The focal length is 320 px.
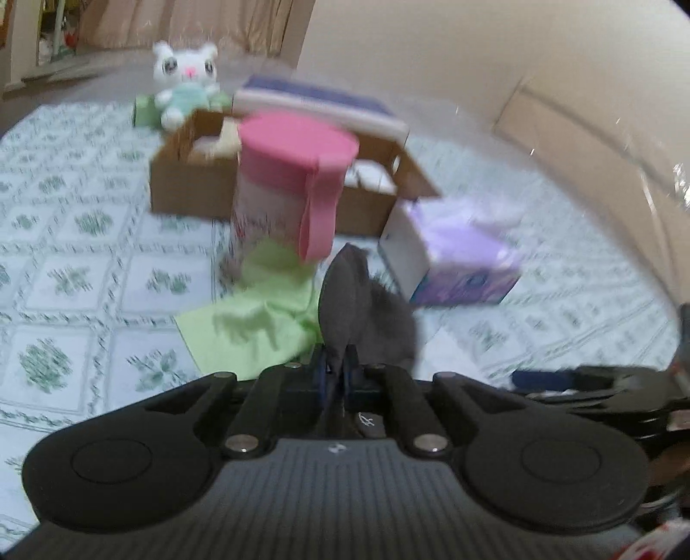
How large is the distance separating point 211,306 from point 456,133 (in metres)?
1.073

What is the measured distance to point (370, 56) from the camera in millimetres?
1232

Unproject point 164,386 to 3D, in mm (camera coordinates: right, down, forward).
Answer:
(-117, 77, 185)

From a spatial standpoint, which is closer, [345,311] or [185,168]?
[345,311]

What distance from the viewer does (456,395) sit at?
0.078 m

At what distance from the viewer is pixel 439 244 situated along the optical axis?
28.7 cm

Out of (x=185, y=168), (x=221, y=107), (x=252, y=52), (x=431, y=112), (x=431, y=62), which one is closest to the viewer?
(x=185, y=168)

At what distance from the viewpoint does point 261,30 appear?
1.522m

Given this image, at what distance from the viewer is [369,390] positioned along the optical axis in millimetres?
94

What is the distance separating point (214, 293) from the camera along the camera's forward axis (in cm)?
25.8

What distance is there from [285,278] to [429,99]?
1.596 m

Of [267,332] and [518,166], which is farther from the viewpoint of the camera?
[518,166]

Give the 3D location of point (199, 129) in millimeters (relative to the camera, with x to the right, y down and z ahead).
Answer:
(-214, -223, 431)

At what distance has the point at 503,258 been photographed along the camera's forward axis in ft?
1.022

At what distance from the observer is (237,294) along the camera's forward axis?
25.3 centimetres

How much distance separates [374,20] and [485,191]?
1068 mm

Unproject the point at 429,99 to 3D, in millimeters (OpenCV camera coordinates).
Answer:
(476, -903, 1448)

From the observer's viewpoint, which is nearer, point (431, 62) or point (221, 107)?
point (221, 107)

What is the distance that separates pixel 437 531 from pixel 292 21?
78.75 inches

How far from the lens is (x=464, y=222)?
0.317m

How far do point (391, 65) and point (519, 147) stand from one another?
0.766 meters

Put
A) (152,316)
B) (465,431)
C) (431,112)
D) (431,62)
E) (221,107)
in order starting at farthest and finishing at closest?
(431,62) > (431,112) > (221,107) > (152,316) > (465,431)

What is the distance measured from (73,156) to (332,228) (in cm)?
43.6
